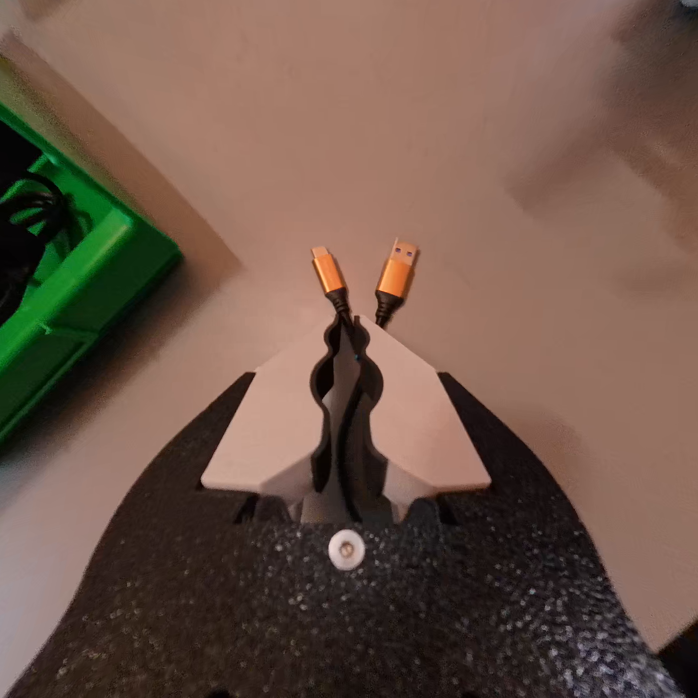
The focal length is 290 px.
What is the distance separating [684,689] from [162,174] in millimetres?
377

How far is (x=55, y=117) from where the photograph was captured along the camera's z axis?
20.8cm

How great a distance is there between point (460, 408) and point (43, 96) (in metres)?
0.349

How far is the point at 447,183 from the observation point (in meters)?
0.156

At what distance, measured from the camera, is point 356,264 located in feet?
0.522

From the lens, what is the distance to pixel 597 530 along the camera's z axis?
4.92 inches

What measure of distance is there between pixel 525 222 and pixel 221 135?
18.6 centimetres

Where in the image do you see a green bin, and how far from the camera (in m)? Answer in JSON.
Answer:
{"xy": [87, 272], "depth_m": 0.125}

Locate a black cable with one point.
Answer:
(345, 434)

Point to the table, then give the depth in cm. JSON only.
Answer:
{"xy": [377, 132], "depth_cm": 16.6}

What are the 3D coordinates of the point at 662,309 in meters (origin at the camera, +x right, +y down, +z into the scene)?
(0.141, -0.018, 0.132)

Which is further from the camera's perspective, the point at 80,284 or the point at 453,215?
the point at 453,215

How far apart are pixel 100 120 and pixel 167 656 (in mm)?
295

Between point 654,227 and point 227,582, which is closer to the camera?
point 227,582

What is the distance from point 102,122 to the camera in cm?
20.1

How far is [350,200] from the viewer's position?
164 millimetres

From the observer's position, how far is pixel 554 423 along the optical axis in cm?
13.3

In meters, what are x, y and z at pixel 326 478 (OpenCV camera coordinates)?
(-0.006, 0.035, 0.079)

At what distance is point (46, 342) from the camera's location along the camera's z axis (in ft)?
0.435

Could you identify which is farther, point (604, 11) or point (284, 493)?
point (604, 11)
